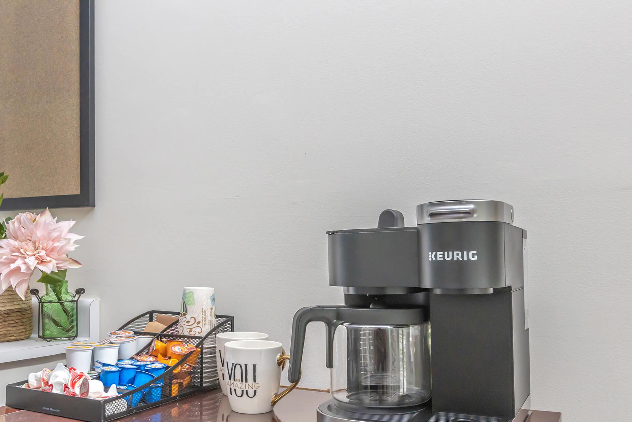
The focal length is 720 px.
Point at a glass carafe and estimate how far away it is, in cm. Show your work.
Pixel: (381, 366)
Endpoints: (332, 366), (430, 364)
Apparent span = sqrt((430 - 332)^2 + (366 - 364)^2) = 98 px
Actual span: about 14.2 cm
Distance from the camera = focal length * actual span / apparent span = 720 * 14.2 / 98 = 104.3 cm
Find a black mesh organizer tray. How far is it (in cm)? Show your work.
Pixel: (141, 393)
Endpoints: (11, 407), (232, 329)
Apparent span = sqrt((232 - 11)^2 + (407 - 329)^2) = 234 px
Actual span: about 39.1 cm
Distance from the camera = focal length * actual span / apparent span = 720 * 39.1 / 234 = 120.3 cm
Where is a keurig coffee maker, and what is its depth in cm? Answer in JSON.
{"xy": [426, 332], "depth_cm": 103.3}
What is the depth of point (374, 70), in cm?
132.2
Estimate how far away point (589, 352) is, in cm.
116.3
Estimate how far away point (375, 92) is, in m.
1.321
